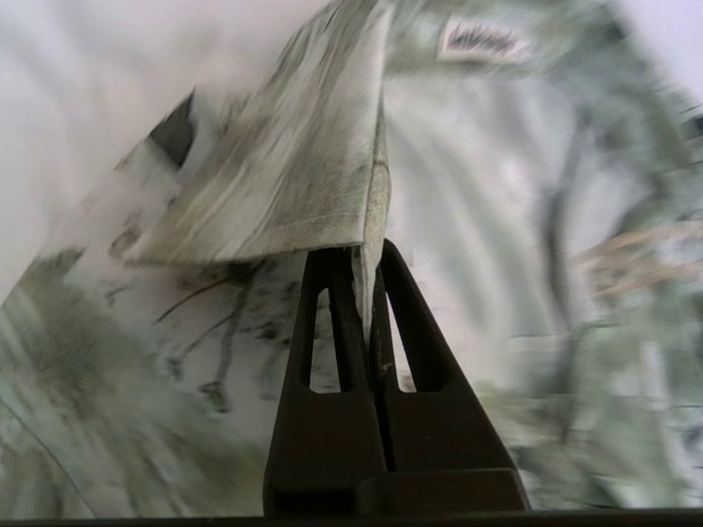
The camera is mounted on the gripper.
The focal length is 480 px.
Prompt: Where along the depth axis is point (46, 271), counting from the camera?
[A] 87 mm [B] 138 mm
Response: B

Prompt: What's the camera depth reading for point (71, 413)?
[A] 43 mm [B] 76 mm [C] 133 mm
Response: C

Prompt: What is the distance between the camera and point (168, 108)?
[A] 222 mm [B] 340 mm [C] 145 mm [D] 95 mm
Response: C

Prompt: Distance between point (71, 413) and point (168, 108) please
[A] 210 mm [B] 97 mm
Response: B

